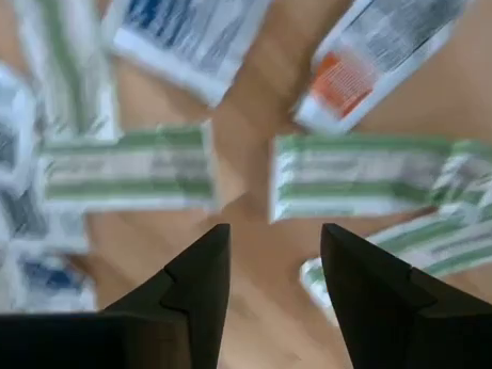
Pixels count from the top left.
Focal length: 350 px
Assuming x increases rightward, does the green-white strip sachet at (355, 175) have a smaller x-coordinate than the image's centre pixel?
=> No
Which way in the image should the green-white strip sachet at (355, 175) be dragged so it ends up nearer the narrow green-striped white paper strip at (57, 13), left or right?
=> Left
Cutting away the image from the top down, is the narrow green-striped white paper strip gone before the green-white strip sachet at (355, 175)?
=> Yes
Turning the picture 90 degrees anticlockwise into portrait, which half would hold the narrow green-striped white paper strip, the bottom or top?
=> Bottom
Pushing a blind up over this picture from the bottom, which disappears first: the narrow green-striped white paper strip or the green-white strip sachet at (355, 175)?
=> The green-white strip sachet
